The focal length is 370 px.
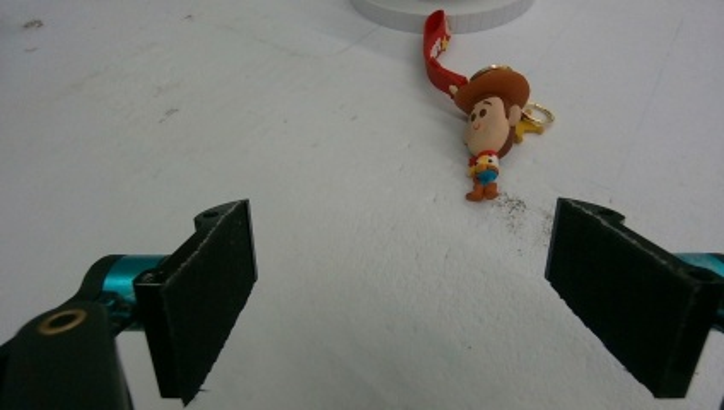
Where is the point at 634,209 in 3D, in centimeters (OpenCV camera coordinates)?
(13.4, 0.2, 18.0)

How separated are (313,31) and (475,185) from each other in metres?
0.204

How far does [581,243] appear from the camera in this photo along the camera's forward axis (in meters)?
0.088

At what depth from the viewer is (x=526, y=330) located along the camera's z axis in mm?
147

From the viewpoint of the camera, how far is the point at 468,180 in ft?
0.649

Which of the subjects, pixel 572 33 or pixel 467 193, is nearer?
pixel 467 193

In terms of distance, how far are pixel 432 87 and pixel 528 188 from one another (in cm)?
9.9

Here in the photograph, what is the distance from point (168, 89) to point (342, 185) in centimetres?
16.3

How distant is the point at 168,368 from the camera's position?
0.215 feet

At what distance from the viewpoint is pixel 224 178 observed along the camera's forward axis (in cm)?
21.0

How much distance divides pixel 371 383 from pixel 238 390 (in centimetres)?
5.1

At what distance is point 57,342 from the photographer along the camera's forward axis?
2.10 inches

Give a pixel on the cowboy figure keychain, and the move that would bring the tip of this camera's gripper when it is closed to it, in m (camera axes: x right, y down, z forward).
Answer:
[489, 128], offset (0.057, -0.048, 0.078)

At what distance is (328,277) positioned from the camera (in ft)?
0.551

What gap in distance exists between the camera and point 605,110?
22.6 centimetres

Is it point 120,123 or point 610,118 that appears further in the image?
point 120,123

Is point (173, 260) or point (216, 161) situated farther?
point (216, 161)

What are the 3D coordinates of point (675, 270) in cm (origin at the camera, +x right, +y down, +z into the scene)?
(5.6, 1.2, 6.5)
